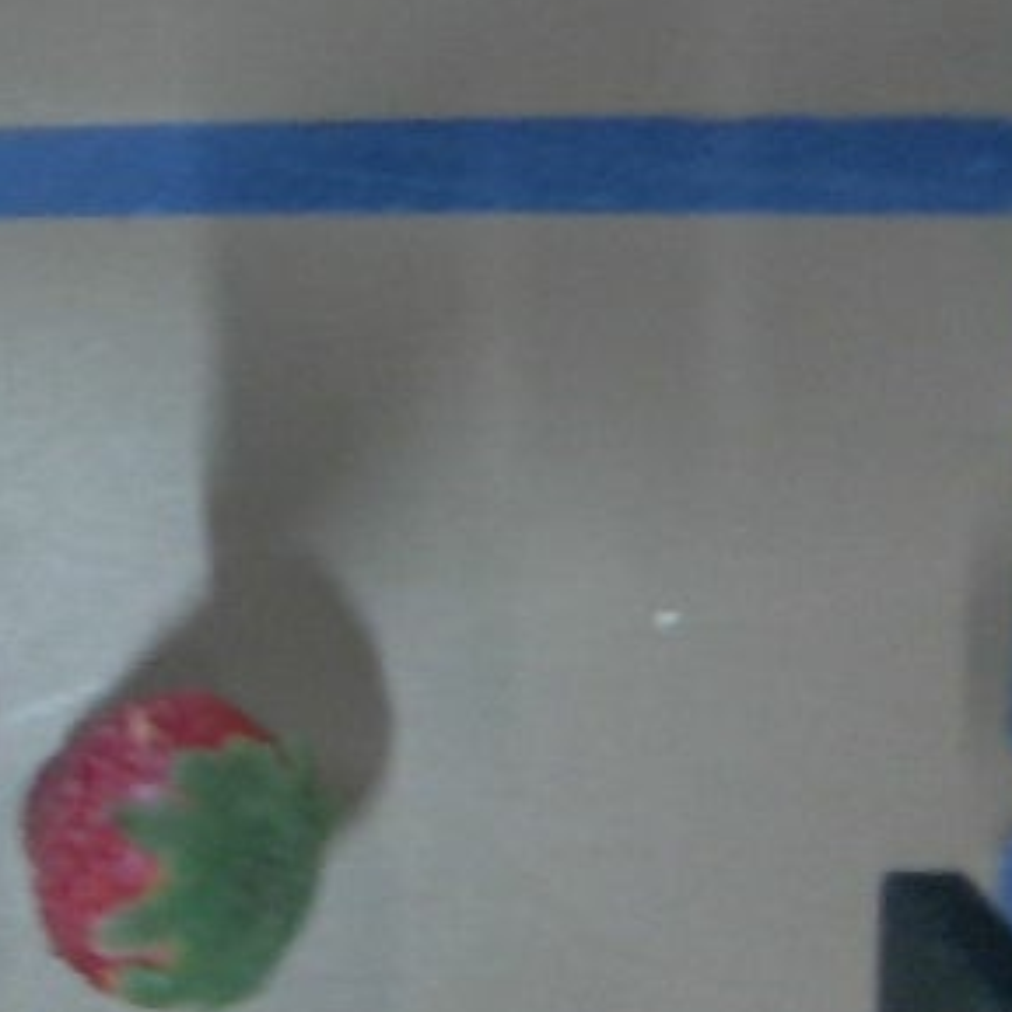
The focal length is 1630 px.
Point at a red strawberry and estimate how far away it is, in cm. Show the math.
Pixel: (173, 824)
Edge pixels: (86, 975), (255, 721)
Size in the image = sqrt((255 - 86)^2 + (975 - 721)^2) = 305 px
True size ≈ 3.1 cm
Distance = focal length * true size / size in the image = 1630 * 3.1 / 305 = 16.6 cm
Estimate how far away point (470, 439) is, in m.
0.173
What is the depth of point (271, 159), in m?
0.171
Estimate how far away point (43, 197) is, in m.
0.177
